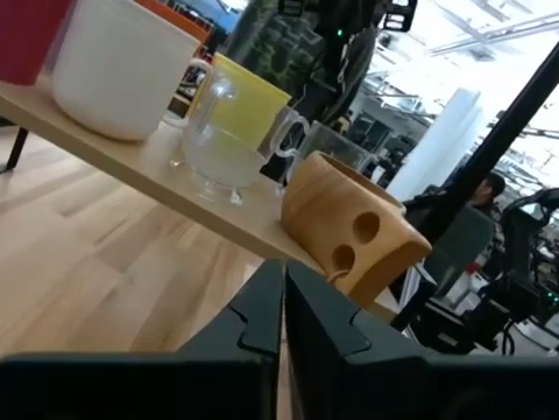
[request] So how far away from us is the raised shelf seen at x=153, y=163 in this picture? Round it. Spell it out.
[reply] twenty-eight centimetres
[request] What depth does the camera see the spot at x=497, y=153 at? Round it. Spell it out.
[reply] seventy-two centimetres
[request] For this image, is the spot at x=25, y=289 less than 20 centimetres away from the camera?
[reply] no
